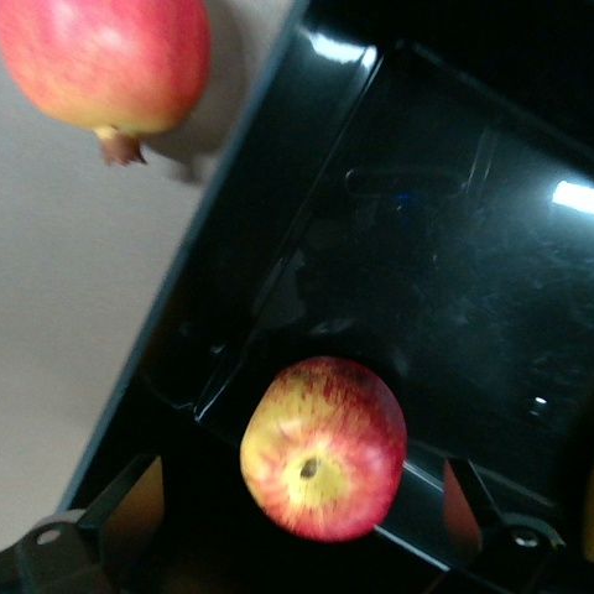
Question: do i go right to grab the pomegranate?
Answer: No.

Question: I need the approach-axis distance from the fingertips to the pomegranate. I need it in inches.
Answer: Around 0.6 inches forward.

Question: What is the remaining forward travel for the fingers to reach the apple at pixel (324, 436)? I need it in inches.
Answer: Looks like 0.8 inches.

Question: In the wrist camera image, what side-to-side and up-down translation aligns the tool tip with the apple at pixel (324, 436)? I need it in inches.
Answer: The offset is 0.3 inches right and 0.3 inches up.

